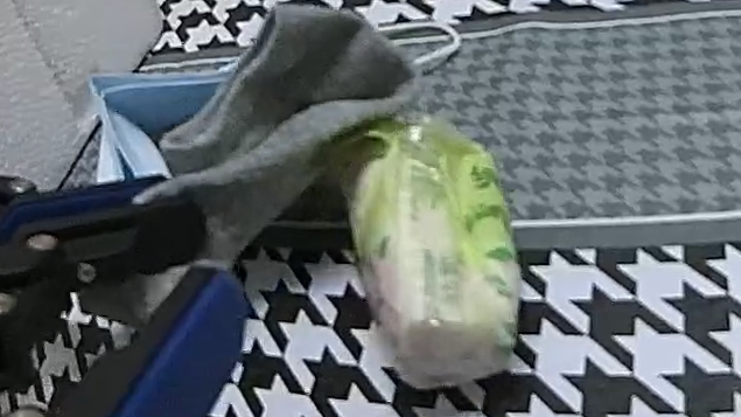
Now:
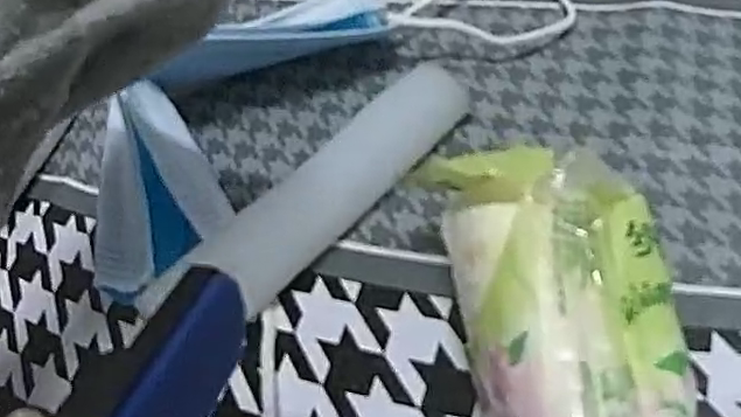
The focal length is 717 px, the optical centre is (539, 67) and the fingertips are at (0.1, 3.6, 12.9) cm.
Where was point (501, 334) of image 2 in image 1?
[373, 242]
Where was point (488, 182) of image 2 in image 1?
[367, 144]
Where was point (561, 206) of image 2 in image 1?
[418, 153]
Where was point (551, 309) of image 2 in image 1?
[406, 217]
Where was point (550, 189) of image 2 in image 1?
[410, 142]
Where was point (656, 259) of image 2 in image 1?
[493, 191]
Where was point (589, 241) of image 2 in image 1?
[439, 176]
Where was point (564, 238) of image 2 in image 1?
[419, 175]
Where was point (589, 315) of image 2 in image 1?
[436, 223]
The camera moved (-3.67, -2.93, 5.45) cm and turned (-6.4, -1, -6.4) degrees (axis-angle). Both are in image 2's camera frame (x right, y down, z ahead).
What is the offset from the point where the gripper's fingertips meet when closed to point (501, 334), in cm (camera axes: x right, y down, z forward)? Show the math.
Match in image 1: (373, 242)
Lens distortion: small
Without the rotation = (373, 242) rotated by (6.4, 1, 6.4) degrees = (376, 140)
Shift in y = 140 - 334 = -194 px
Pixels from centre = 140 - 67 = 73 px
Depth = (focal length * move down - pixels from centre * move ahead) / shift = (717 * (-2.93) - 73 * 5.45) / (-194) = (-2100.81 - 397.85) / (-194) = -2498.66 / (-194) = 12.9 cm
Right of the camera ≈ -0.7 cm
Down from the camera ≈ 5.0 cm
From the fingertips = (right, down, depth) - fingertips = (-0.7, 5.0, 12.9) - (0.1, 3.6, 12.9) = (-0.8, 1.4, 0.0) cm
Would the fingertips close on that exact spot? maybe
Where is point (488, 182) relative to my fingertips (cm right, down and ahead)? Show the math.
Match in image 1: (367, 144)
Lens distortion: small
Without the rotation = (367, 144) rotated by (6.4, 1, 6.4) degrees = (378, 45)
Shift in y = 45 - 182 = -137 px
Pixels from centre = 45 - 67 = -22 px
Depth = (focal length * move down - pixels from centre * move ahead) / shift = (717 * (-2.93) - (-22) * 5.45) / (-137) = (-2100.81 - (-119.9)) / (-137) = -1980.91 / (-137) = 14.5 cm
Right of the camera = (x - centre x) * depth / focal length = (488 - 539) * 14.5 / 717 = -1.0 cm
Down from the camera = (y - centre y) * depth / focal length = (182 - 67) * 14.5 / 717 = 2.3 cm
From the fingertips = (right, down, depth) - fingertips = (-1.0, 2.3, 14.5) - (0.1, 3.6, 12.9) = (-1.1, -1.3, 1.6) cm
Would the fingertips close on that exact spot? no
